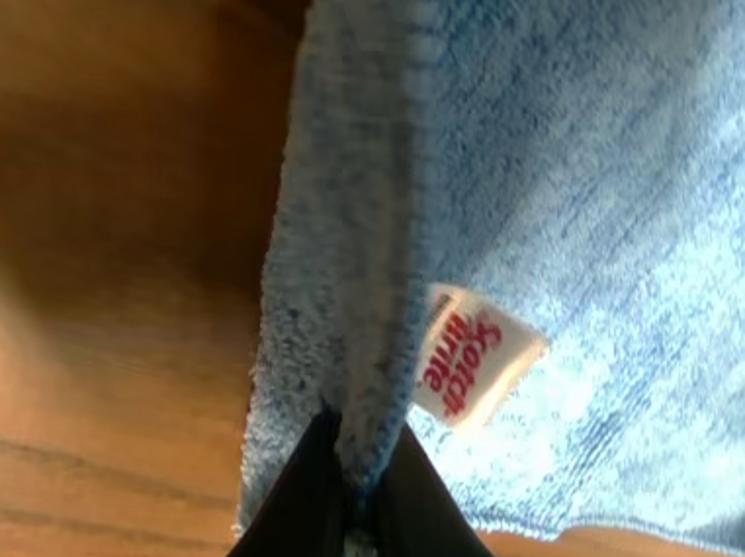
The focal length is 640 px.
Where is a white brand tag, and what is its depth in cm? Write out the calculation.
Pixel: (483, 348)
Endpoints: (429, 411), (495, 307)
Size in pixels = √((495 − 429)² + (411 − 307)²) = 123 px
Real size ≈ 2.2 cm
Depth = focal length × real size / size in pixels = 640 × 2.2 / 123 = 11.4 cm
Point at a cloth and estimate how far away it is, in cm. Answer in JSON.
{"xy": [630, 106], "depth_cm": 10.3}
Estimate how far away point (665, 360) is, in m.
0.15
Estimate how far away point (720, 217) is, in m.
0.13
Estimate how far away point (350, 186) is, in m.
0.09
